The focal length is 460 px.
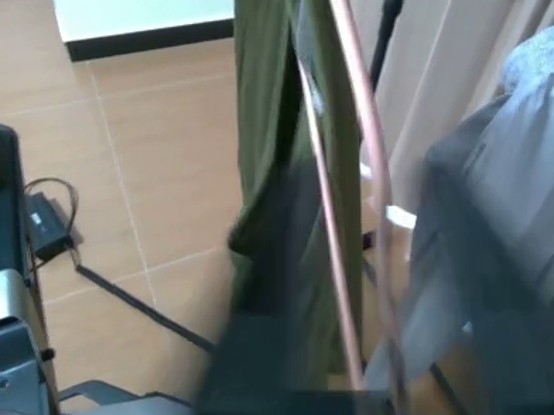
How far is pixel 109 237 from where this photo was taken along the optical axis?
137.4 cm

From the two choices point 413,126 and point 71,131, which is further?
point 71,131

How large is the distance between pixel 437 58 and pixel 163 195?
919 millimetres

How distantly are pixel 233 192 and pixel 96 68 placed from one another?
834 millimetres

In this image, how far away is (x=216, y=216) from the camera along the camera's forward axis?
1.41 m

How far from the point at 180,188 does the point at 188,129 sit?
10.29 inches

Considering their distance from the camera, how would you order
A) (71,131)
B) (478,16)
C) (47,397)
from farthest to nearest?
(71,131), (478,16), (47,397)

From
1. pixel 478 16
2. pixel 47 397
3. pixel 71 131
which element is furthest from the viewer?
pixel 71 131

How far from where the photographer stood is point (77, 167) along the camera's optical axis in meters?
1.54

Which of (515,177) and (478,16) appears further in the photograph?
(478,16)

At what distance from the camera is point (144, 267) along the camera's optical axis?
1.31m

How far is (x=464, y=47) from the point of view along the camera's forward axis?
32.44 inches

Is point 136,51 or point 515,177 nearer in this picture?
point 515,177

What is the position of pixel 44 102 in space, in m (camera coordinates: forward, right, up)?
(1.727, -0.819, 0.376)

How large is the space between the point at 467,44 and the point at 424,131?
0.841ft

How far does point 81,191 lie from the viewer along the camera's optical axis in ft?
4.86

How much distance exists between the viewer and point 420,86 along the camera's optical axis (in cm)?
97.2

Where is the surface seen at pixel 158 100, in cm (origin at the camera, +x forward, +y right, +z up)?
(172.6, -42.4, 39.0)

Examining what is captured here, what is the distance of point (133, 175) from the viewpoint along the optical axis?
151.6 centimetres

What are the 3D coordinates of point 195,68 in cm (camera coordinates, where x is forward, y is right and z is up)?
(181.9, -31.1, 54.2)

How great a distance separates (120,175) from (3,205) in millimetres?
1066

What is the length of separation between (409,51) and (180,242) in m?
0.81

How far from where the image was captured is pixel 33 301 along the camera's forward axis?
0.43m
